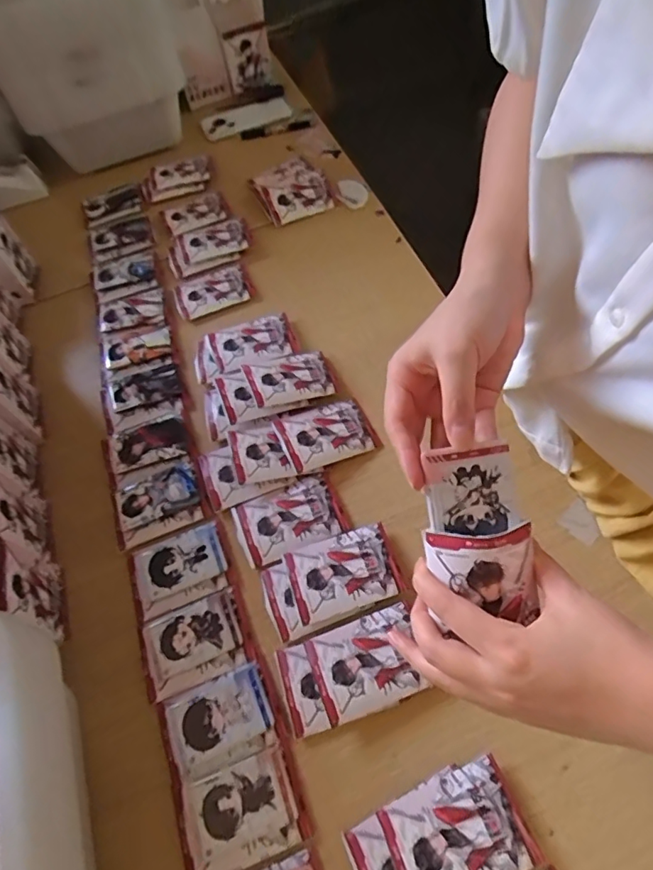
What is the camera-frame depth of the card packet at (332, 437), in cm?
57.5
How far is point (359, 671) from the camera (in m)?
0.45
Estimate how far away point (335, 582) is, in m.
0.49
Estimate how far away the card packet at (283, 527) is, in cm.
53.6
